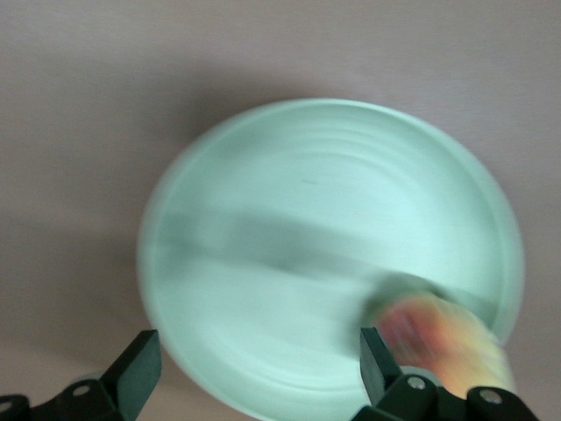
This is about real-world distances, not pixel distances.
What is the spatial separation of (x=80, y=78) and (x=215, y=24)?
0.09m

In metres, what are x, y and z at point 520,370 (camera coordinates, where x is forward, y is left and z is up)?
(0.227, -0.160, -0.107)

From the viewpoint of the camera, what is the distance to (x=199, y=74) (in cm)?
19.8

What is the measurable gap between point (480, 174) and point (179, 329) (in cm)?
21.3

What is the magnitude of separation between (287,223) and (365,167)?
2.27 inches

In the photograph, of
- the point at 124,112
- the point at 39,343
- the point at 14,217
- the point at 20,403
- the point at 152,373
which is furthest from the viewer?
the point at 39,343

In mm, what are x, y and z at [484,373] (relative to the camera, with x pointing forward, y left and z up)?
(173, -104, -83)

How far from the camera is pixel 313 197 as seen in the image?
0.680ft

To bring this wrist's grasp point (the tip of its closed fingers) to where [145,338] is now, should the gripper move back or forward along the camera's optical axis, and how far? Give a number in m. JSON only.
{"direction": "back", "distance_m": 0.025}

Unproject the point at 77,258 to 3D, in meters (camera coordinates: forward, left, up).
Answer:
(0.240, 0.146, -0.033)

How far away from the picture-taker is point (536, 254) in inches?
8.08

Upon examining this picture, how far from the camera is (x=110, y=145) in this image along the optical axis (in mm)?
216

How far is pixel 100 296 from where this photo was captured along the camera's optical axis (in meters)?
0.25

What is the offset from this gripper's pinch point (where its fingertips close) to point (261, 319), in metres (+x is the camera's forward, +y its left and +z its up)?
(0.070, 0.004, -0.015)

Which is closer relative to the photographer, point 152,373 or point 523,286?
point 152,373

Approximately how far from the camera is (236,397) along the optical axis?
0.24 m

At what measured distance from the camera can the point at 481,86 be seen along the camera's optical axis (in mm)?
185

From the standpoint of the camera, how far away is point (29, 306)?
25.5 centimetres

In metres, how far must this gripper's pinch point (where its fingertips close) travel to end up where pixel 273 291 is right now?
0.06

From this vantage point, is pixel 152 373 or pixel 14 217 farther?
pixel 14 217

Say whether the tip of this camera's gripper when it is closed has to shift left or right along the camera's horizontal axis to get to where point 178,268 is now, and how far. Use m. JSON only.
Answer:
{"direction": "left", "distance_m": 0.058}

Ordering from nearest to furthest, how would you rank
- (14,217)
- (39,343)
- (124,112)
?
(124,112), (14,217), (39,343)

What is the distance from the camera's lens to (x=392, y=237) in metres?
0.21

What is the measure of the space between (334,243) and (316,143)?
0.06 m

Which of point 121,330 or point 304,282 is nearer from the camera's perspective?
point 304,282

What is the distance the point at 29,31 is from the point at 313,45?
0.17m

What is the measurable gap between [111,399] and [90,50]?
0.630ft
